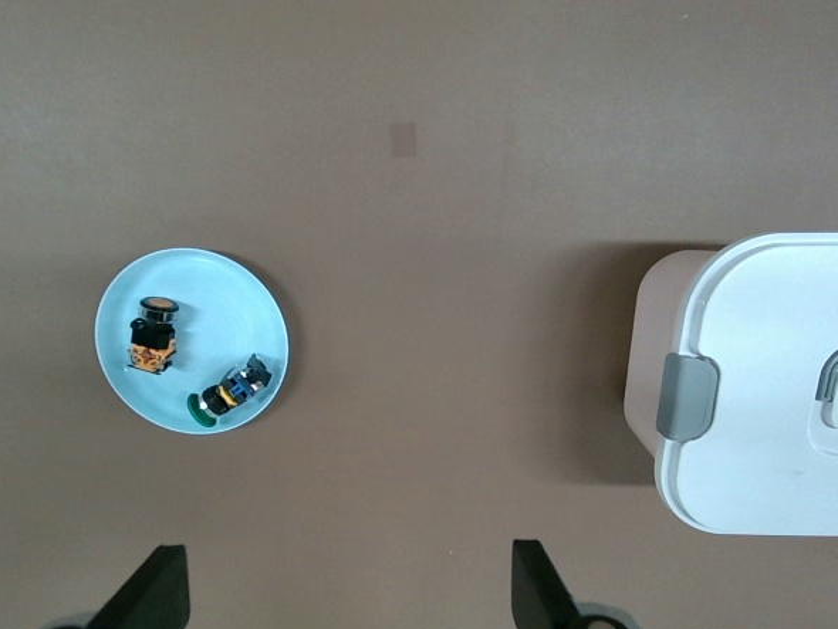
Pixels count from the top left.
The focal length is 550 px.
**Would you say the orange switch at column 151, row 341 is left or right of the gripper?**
Left

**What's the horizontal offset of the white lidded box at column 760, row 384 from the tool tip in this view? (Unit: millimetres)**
283 millimetres to the right

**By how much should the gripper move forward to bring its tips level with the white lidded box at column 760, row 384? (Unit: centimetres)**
23.9 centimetres

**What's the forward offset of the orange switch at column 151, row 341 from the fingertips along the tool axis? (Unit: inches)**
13.8 inches

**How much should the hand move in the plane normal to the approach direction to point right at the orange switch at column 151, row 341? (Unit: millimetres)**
211 millimetres to the left and 37 millimetres up

